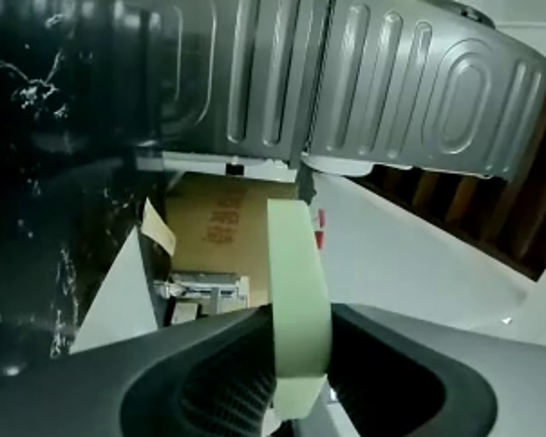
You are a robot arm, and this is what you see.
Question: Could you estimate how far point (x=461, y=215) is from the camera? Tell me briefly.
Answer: I'd estimate 1.79 metres.

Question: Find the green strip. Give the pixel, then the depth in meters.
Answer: (x=299, y=282), 0.11 metres

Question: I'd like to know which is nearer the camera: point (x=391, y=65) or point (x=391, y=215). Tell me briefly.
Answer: That's point (x=391, y=65).

